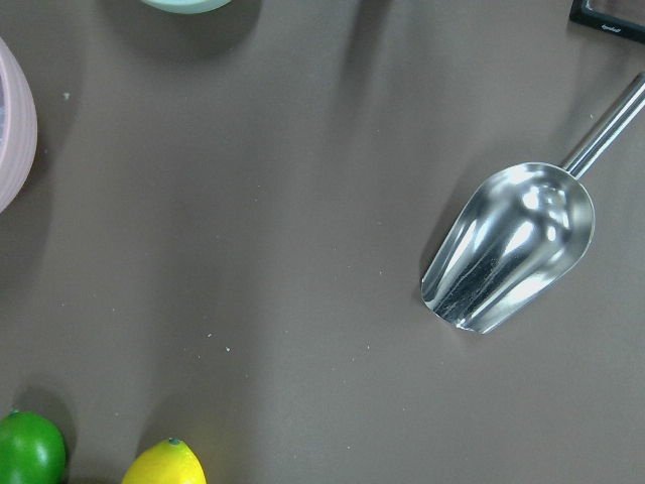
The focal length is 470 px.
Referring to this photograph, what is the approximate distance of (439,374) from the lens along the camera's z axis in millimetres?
396

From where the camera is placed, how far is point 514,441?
0.399m

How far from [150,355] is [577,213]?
360 mm

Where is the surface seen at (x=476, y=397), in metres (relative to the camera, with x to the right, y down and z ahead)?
(0.130, 0.134, 0.397)

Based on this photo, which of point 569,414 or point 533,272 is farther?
point 569,414

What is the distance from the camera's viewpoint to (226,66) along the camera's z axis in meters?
0.386

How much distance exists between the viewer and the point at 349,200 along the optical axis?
391mm

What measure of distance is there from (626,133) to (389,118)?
20.4 centimetres

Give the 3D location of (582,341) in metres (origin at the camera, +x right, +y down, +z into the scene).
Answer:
(0.221, 0.086, 0.399)

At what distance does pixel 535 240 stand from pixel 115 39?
1.235 ft

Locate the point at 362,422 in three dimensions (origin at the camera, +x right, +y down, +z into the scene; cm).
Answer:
(3.3, 15.4, 39.5)

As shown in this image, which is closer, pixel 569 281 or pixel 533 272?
pixel 533 272

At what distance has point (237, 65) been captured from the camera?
38.6 centimetres

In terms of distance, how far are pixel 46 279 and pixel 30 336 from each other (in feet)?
0.160

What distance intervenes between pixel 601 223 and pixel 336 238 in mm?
227

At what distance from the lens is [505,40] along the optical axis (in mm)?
392

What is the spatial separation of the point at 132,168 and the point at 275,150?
119 mm

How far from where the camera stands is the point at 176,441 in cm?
36.8

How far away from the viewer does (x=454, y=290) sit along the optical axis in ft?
1.251

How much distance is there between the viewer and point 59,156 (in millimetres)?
383
